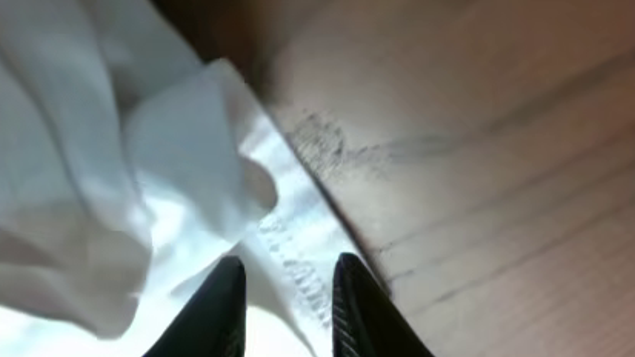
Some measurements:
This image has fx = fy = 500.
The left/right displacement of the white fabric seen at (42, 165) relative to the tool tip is 5.1 cm to the left.
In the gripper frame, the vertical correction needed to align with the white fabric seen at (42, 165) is 1.8 cm up.
